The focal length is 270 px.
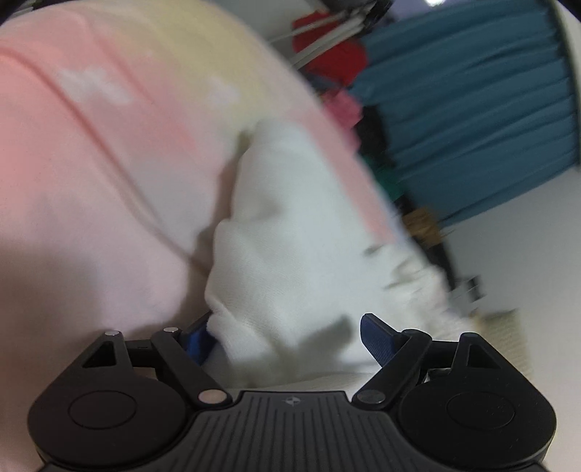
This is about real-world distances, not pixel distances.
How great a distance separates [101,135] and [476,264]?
2387 millimetres

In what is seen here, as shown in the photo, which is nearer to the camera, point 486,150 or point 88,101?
point 88,101

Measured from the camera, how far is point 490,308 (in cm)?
163.3

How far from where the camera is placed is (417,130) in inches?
64.18

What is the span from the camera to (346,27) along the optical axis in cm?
79.5

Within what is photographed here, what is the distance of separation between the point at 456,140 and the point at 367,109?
0.784 m

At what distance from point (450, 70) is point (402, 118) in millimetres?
518

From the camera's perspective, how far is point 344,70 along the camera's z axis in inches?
43.77

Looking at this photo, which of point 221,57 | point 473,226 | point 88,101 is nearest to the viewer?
point 88,101

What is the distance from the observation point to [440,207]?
212.2cm

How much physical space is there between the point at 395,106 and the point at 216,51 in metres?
1.547

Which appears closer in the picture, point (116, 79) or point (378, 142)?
point (116, 79)

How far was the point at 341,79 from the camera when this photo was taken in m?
1.152

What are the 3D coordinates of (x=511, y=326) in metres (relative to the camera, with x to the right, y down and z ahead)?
(1.549, 0.503, 1.404)

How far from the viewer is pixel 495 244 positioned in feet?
5.931

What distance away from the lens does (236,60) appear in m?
0.389

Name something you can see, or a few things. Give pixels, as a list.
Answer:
- white sock fabric (291,225)
- pink bedspread (109,163)

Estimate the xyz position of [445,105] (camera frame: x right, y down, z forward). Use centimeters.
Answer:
(105.4, -102.5, 145.2)
